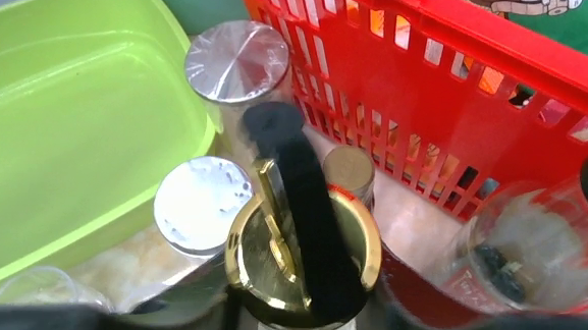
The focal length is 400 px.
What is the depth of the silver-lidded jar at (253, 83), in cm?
26.1
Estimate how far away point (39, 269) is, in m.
0.286
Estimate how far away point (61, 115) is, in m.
0.431
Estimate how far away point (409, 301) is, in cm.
7.8
